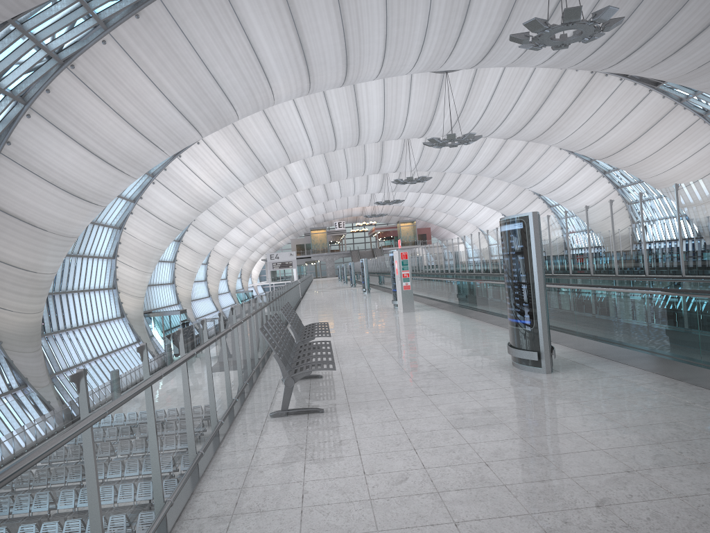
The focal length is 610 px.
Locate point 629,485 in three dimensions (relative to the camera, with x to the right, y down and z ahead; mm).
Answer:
(1608, 1283, 3606)

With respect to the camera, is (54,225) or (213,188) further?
(213,188)

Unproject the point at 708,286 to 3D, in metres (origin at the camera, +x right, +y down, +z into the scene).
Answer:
(4.46, 0.25, 7.76)

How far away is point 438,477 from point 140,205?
142ft

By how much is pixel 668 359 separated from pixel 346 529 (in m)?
4.49

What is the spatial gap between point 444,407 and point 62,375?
106ft

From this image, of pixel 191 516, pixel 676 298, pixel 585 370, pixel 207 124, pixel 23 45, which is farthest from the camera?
pixel 207 124

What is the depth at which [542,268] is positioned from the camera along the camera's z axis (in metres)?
7.12

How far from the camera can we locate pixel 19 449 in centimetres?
212

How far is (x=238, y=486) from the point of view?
13.7 ft

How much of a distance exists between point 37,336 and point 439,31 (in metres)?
24.7

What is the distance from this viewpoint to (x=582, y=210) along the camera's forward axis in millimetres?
11789

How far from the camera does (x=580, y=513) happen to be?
3.29 m

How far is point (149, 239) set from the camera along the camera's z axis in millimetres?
46432

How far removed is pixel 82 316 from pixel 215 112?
17.4 metres

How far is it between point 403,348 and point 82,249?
33.8m

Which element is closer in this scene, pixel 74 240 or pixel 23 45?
pixel 23 45

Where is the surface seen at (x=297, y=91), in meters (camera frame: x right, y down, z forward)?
(-3.03, -9.14, 32.22)

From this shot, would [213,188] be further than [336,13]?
Yes

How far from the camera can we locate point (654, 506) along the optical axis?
3286 millimetres

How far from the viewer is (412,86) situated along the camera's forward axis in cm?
4319

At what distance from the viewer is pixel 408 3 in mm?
26621

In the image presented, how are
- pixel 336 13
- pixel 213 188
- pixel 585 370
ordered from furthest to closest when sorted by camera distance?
1. pixel 213 188
2. pixel 336 13
3. pixel 585 370
